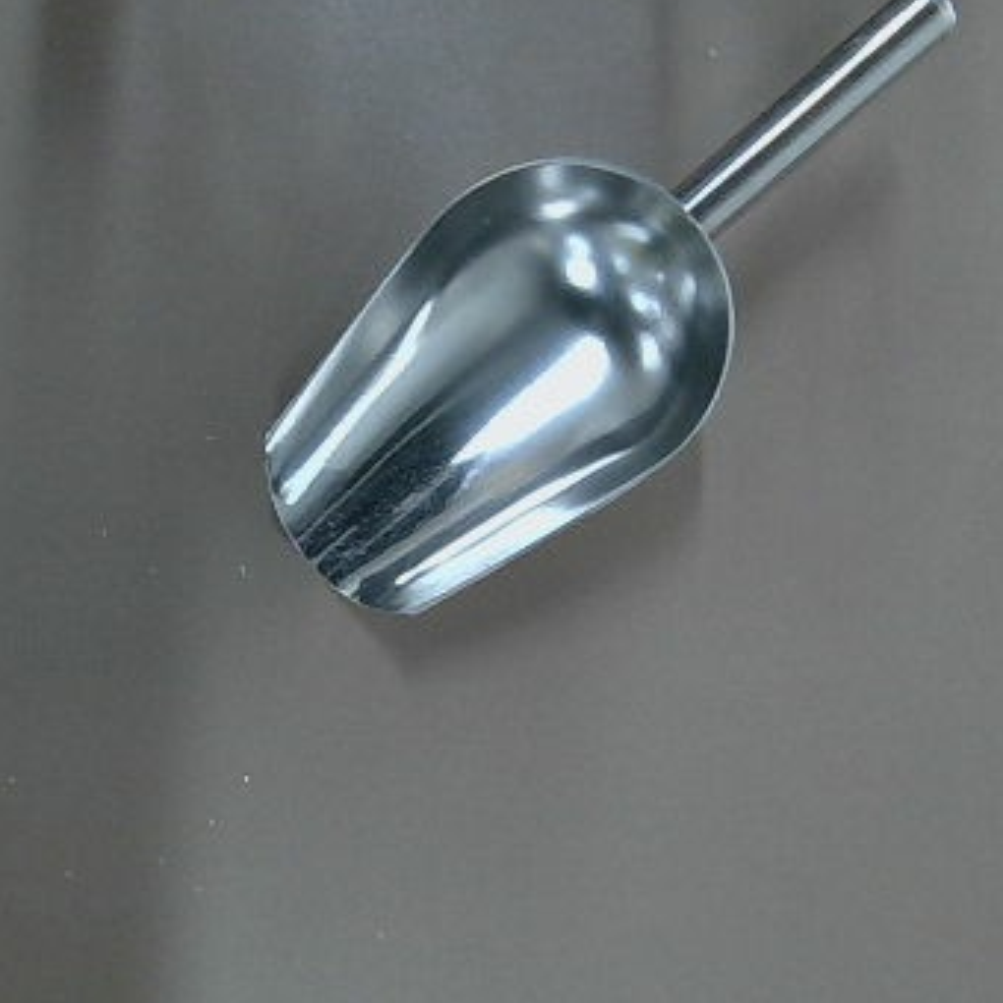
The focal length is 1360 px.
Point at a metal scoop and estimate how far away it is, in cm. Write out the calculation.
Location: (529, 364)
Endpoints: (518, 168), (722, 373)
Size in the image = sqrt((722 - 518)^2 + (373 - 168)^2) = 289 px
Real size ≈ 8.3 cm
Depth = focal length * real size / size in the image = 1360 * 8.3 / 289 = 39.1 cm
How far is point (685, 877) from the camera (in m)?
0.409
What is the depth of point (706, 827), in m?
0.410
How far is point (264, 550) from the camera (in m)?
0.417
